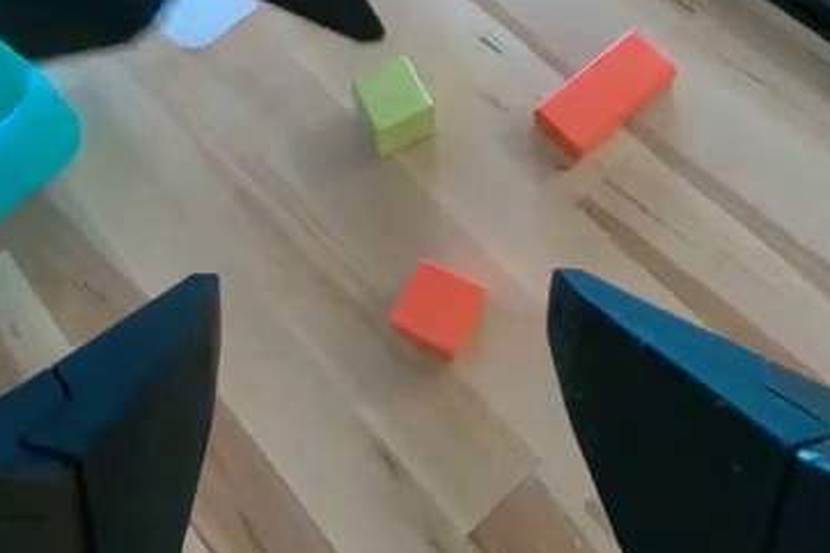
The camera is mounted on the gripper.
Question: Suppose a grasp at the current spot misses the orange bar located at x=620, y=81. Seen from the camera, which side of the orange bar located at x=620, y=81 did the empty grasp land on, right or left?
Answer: left

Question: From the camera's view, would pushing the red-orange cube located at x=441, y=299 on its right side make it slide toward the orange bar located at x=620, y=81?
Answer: no

